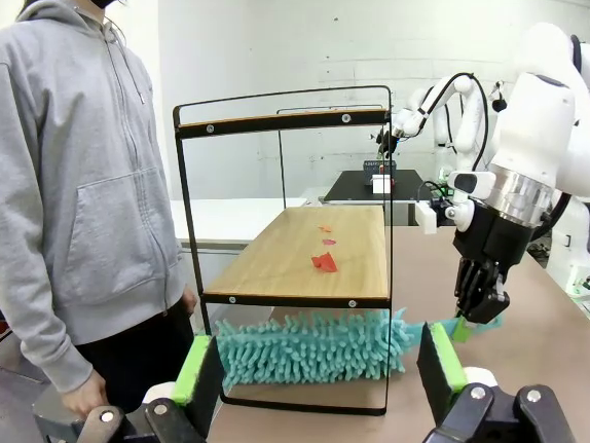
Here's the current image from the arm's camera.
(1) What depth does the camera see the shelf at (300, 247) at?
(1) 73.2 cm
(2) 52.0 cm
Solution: (2) 52.0 cm
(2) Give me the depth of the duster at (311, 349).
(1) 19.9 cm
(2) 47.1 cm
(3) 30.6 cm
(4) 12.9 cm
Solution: (2) 47.1 cm
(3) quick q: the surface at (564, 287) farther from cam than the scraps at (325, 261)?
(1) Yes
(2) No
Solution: (1) Yes
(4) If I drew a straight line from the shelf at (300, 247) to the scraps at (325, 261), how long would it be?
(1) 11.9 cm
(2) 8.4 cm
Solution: (2) 8.4 cm
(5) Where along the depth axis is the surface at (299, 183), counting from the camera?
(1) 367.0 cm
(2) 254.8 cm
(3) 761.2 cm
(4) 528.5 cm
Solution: (1) 367.0 cm
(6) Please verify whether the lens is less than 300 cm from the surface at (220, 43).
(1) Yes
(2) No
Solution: (1) Yes
